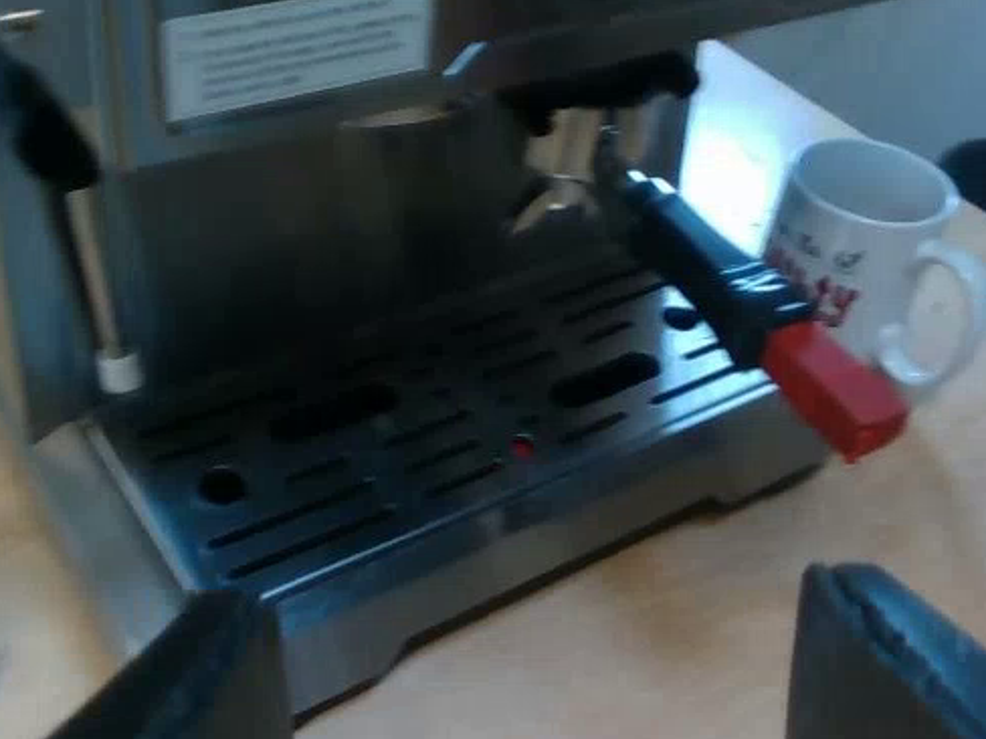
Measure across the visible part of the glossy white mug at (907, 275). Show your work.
True span ~ 12.9 cm
Edges: (800, 153), (974, 352)
Apparent span = sqrt((974 - 800)**2 + (352 - 153)**2) = 264 px
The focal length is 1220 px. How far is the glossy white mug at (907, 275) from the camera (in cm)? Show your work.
Distance from the camera = focal length * true span / apparent span = 1220 * 12.9 / 264 = 59.6 cm
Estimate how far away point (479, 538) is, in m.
0.449
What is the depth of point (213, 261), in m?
0.460
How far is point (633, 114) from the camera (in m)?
0.441
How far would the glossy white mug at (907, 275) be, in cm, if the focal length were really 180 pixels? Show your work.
Distance from the camera = focal length * true span / apparent span = 180 * 12.9 / 264 = 8.8 cm
